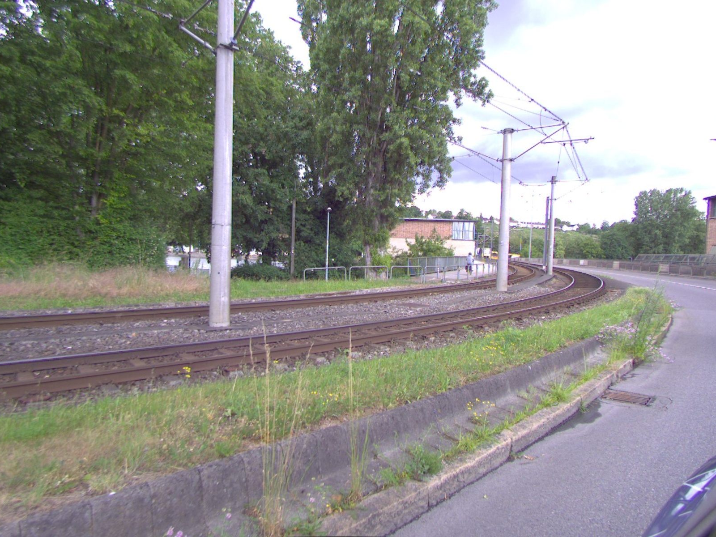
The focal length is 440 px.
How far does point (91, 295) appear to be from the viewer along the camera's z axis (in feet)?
38.8

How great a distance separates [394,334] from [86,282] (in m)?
9.24

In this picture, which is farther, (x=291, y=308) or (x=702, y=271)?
(x=702, y=271)

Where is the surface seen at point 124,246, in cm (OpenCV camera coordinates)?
(-864, -79, 1610)

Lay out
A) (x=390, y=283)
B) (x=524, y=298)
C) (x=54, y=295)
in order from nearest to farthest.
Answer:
(x=54, y=295) → (x=524, y=298) → (x=390, y=283)

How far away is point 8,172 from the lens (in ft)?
45.2

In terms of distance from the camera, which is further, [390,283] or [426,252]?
[426,252]

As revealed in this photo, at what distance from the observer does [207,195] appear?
2599 cm

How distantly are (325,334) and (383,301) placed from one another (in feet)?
18.4

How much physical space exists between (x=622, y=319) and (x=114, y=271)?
1542 centimetres

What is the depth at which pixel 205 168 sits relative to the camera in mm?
24995

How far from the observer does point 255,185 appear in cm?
2330

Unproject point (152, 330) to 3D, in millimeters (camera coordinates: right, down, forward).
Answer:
(-3725, 1073, 7906)

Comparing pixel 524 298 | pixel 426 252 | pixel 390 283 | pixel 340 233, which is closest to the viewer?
pixel 524 298

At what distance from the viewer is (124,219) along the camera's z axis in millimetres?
16135

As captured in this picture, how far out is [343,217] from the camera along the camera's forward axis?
3320 cm

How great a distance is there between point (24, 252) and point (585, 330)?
53.1ft

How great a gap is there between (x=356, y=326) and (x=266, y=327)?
6.18 feet

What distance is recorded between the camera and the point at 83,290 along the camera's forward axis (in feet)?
38.7

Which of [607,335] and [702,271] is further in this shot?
[702,271]

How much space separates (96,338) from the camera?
23.6 feet

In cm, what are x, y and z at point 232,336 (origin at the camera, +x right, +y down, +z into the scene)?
(-209, 108, 731)

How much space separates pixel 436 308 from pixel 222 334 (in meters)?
6.80
